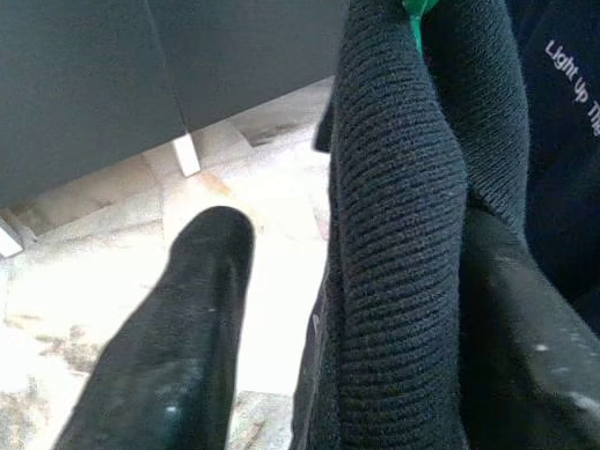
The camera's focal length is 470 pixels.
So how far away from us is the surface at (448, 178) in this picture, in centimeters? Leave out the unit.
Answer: 6.2
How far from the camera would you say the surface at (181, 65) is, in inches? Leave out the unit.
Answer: 27.2
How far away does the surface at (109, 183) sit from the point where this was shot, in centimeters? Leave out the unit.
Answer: 103.5
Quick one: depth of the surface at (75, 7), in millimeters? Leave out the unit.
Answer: 553
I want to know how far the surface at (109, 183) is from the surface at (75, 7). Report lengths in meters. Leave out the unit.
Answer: 0.535
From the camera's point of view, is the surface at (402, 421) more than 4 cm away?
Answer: yes
